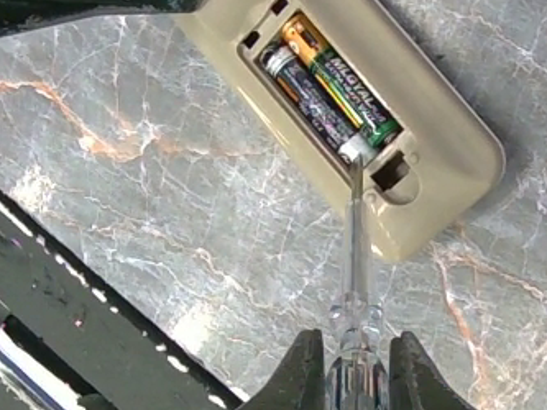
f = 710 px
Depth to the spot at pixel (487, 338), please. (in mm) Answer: 216 millimetres.
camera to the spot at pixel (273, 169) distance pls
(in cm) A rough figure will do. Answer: 24 centimetres.
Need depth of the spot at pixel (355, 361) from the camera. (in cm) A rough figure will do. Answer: 13 centimetres.
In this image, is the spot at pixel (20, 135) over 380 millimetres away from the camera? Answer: No.
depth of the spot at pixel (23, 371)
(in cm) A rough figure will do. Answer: 31 centimetres.
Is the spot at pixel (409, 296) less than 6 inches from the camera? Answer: No.
